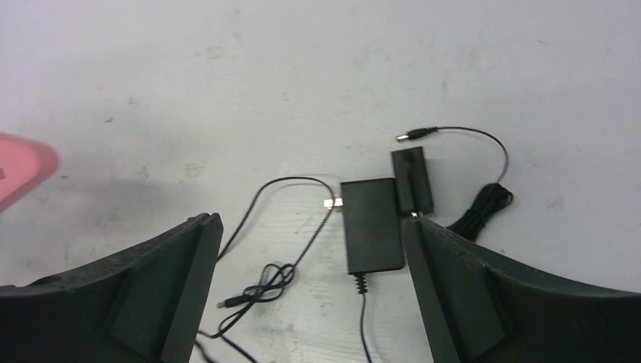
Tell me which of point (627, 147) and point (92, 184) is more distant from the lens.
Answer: point (92, 184)
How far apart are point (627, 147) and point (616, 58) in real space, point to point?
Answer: roughly 2.9 inches
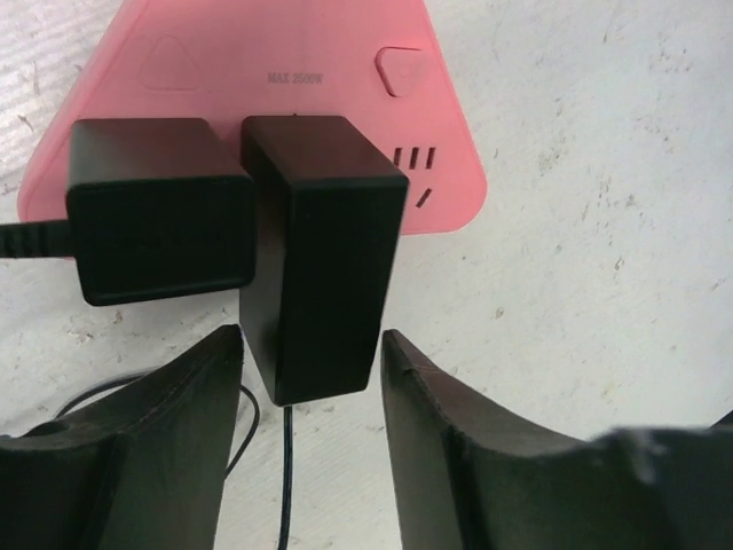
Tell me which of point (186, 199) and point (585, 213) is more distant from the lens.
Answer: point (585, 213)
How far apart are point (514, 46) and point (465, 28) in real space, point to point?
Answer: roughly 1.0 inches
